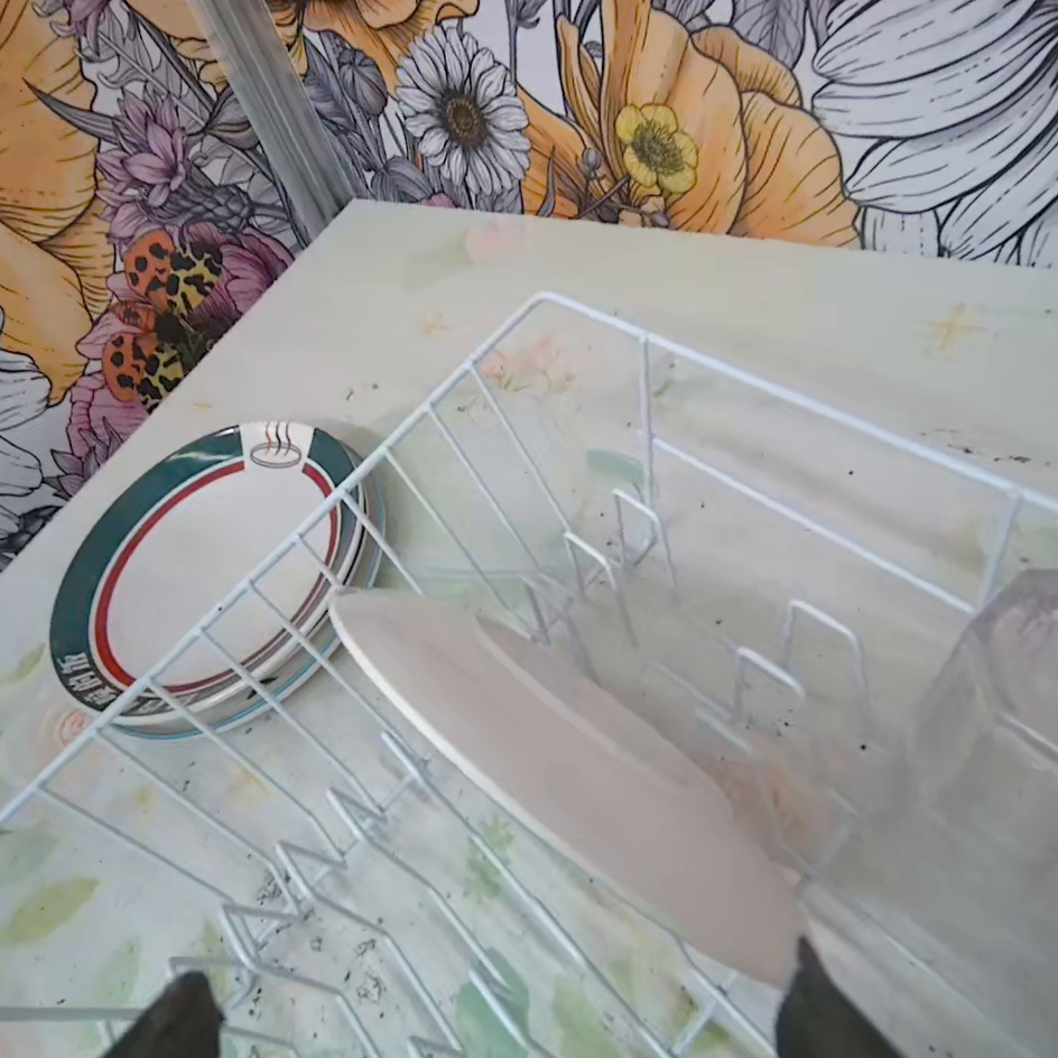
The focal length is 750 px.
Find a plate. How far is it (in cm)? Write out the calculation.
Position in the image: (535, 732)
Opposite edges: (347, 590), (797, 937)
Size in pixels = √((797 - 347)² + (937 - 590)²) = 568 px
Actual size ≈ 14.5 cm
Depth = focal length · actual size / size in pixels = 750 · 14.5 / 568 = 19.1 cm
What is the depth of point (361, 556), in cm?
41.3
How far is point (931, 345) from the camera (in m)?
0.40
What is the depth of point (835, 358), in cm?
41.4
